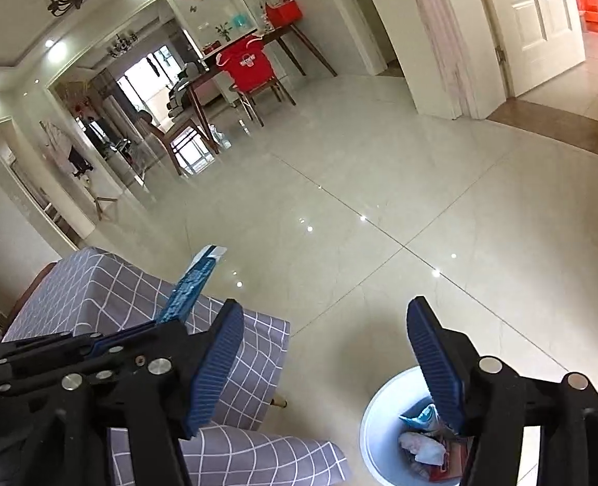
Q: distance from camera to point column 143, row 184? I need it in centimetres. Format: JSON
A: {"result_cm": 368}
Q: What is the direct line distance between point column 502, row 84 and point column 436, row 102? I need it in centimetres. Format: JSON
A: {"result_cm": 38}
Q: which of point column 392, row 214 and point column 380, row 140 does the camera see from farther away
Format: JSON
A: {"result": "point column 380, row 140"}
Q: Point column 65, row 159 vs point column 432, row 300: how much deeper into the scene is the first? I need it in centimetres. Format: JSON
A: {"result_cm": 246}
